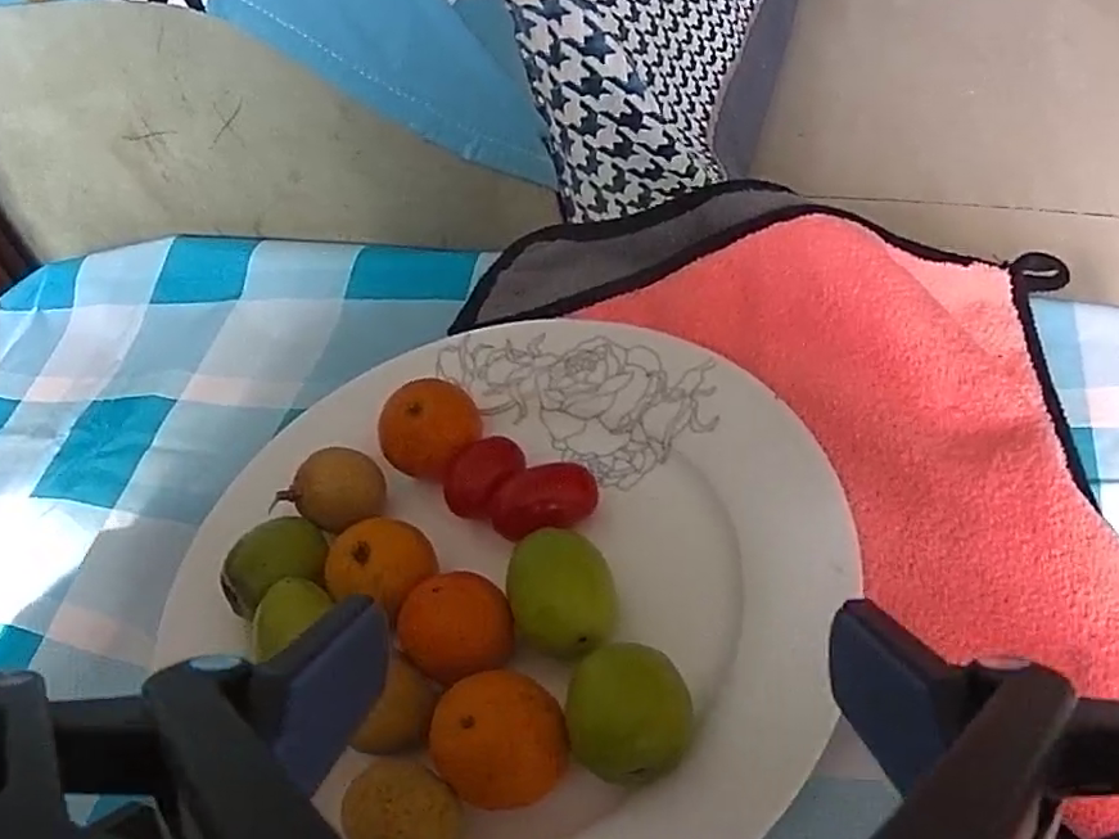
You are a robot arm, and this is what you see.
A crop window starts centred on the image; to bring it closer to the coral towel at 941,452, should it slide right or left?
Right.
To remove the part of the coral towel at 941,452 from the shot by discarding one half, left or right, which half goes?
Right.
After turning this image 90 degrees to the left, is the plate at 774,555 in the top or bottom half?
Top.
